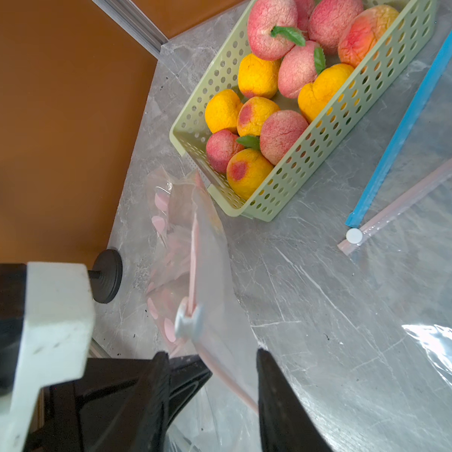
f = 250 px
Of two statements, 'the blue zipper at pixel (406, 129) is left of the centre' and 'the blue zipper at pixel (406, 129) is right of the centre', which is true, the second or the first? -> the second
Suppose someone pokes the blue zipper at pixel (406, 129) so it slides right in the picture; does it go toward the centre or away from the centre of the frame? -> away from the centre
